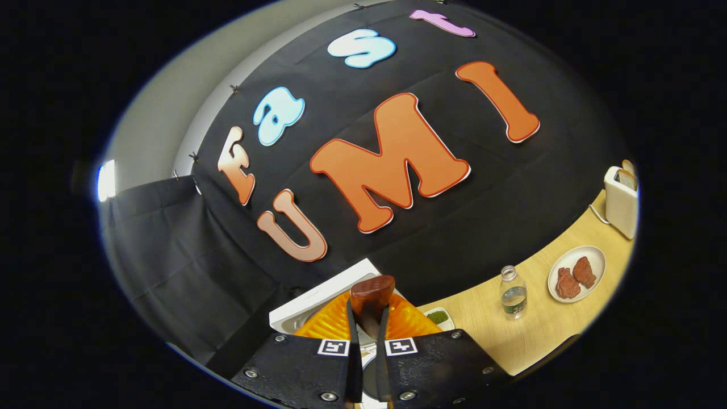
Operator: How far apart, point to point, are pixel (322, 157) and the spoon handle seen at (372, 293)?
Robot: 48.6 centimeters
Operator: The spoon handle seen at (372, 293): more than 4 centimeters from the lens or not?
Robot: Yep
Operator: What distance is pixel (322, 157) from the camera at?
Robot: 51.0 centimeters
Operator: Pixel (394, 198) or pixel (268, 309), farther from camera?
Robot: Pixel (268, 309)
